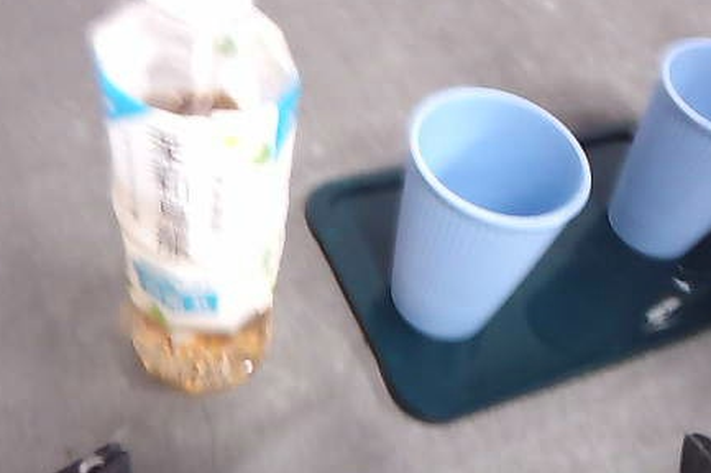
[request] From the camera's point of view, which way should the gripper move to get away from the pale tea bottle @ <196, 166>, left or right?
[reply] right
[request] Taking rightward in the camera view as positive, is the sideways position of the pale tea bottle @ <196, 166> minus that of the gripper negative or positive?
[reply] negative
